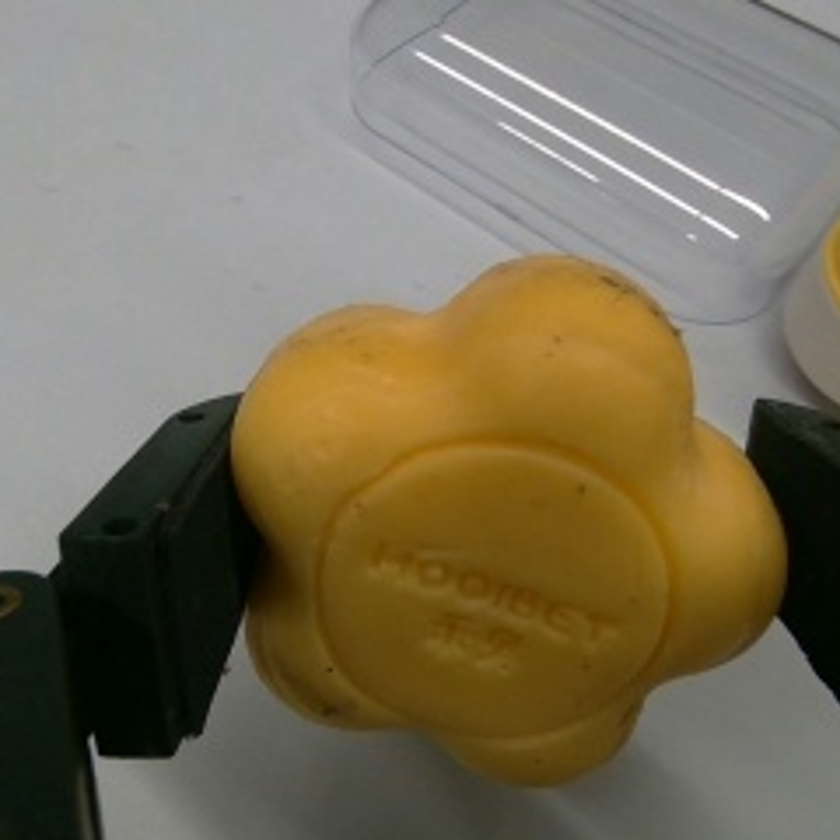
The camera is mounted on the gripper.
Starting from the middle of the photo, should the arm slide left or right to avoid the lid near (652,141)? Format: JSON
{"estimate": "left"}
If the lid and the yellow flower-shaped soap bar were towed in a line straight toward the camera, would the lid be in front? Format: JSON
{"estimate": "no"}
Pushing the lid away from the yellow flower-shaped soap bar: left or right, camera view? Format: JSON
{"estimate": "right"}
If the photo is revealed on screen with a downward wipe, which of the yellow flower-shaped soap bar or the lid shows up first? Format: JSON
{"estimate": "the lid"}
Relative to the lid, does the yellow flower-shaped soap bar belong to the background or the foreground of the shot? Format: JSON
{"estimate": "the foreground"}
